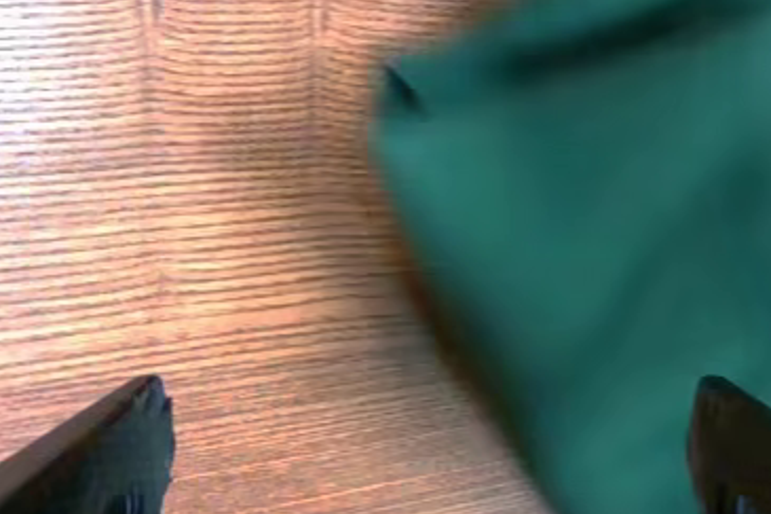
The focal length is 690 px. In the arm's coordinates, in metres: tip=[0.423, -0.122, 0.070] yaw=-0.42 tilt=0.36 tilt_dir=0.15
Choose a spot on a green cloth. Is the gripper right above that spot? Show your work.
Green cloth: pixel (746, 163)
Spot straight below the gripper: (332, 219)
Gap right in the picture ≈ 0.126 m
Gap up in the picture ≈ 0.006 m
Picture right, in the arm's axes = (cos(yaw), sin(yaw)) = (cos(-0.42), sin(-0.42)) = (0.913, -0.408)
Picture up, in the arm's axes = (-sin(yaw), cos(yaw)) = (0.408, 0.913)
Move = gap right × picture right + gap up × picture up = 0.126 × (0.913, -0.408) + 0.006 × (0.408, 0.913) = (0.117, -0.046) m
New position = tip + move = (0.423, -0.122) + (0.117, -0.046) = (0.540, -0.168) m
Distance to move = √(0.117² + (-0.046)²) = 0.126 m
Lined up (within 0.02 m)? 0.126 ≥ 0.02, so no
